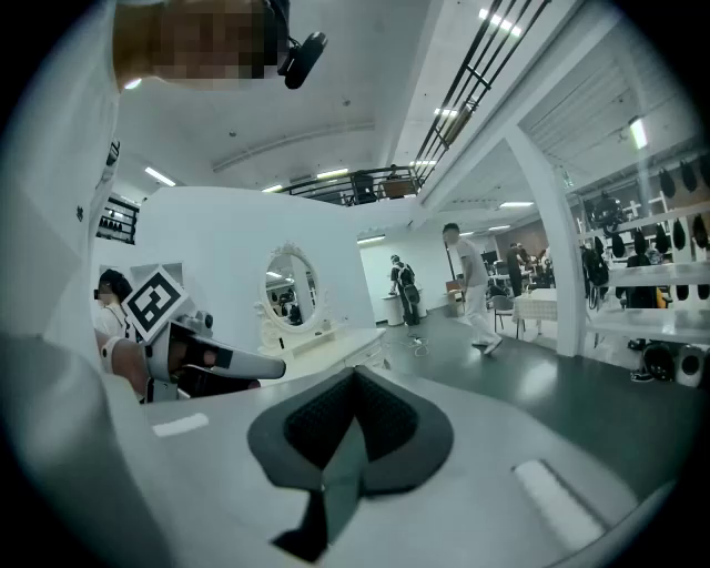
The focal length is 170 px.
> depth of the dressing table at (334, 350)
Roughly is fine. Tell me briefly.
Somewhere near 1.1 m.
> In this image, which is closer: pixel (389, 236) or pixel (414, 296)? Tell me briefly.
Closer: pixel (414, 296)
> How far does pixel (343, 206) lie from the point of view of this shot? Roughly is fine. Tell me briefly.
The depth is 1.8 m.
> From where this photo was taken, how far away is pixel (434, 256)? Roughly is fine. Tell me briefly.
Estimated at 4.7 m.
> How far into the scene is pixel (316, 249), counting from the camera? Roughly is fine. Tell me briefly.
Pixel (316, 249) sits about 1.5 m away.
